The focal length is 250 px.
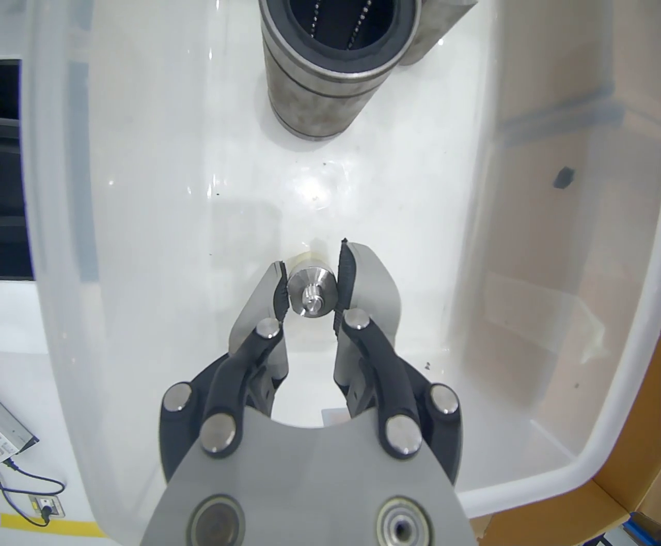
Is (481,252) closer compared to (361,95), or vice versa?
(361,95)

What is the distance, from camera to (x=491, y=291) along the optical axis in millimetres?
150

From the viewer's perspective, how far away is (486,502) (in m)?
0.095

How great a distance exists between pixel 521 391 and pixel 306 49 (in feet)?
0.612

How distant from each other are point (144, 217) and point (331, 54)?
0.423 feet

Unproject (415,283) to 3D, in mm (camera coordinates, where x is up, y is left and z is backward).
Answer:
(-15, -65, -168)

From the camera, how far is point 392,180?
0.501 ft

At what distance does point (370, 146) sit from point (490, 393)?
6.72 inches

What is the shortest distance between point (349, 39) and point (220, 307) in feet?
0.510

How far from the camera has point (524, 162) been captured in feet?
0.415

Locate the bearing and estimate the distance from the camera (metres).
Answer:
[330, 77], 0.076 metres

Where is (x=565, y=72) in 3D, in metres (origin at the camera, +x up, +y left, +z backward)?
(0.090, -0.117, -0.102)

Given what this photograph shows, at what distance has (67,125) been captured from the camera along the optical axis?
125mm

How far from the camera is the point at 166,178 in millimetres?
136

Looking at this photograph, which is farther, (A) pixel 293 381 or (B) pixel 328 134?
(A) pixel 293 381

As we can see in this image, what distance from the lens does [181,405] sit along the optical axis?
6.6 centimetres

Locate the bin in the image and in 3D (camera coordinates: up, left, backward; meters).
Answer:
[569, 465], at (-0.092, -0.112, -0.096)

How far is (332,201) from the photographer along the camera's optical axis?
151mm

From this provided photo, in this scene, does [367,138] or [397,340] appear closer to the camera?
[367,138]
